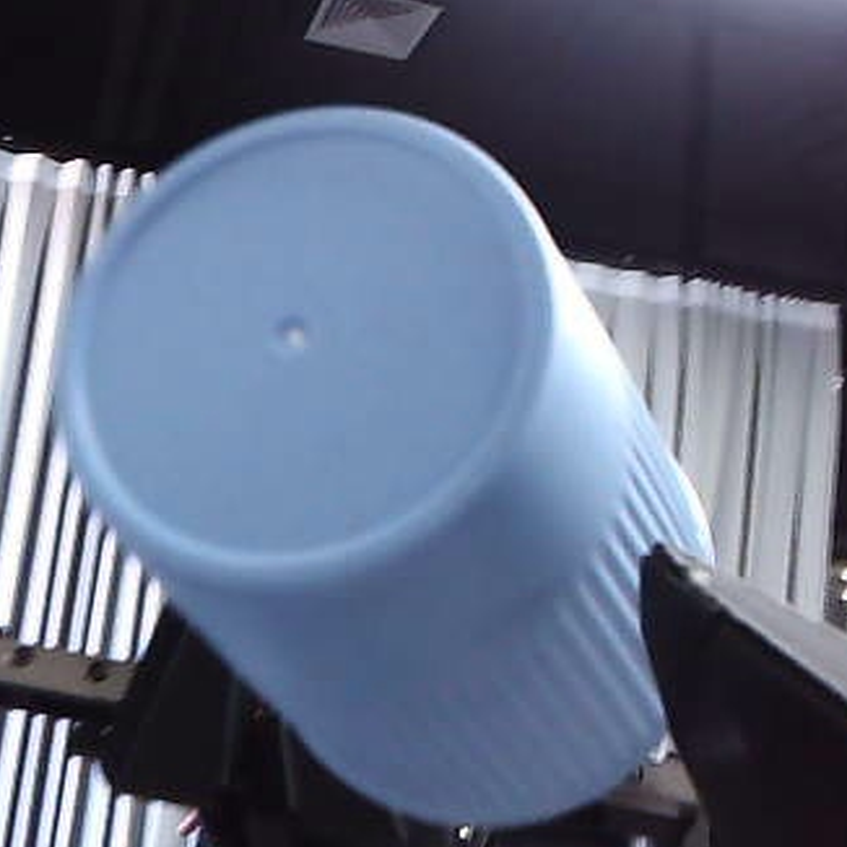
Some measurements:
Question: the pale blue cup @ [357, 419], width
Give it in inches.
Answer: 2.6 inches

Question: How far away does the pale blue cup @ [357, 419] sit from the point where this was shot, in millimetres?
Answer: 149 millimetres

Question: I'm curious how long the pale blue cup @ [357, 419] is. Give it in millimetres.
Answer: 108 millimetres

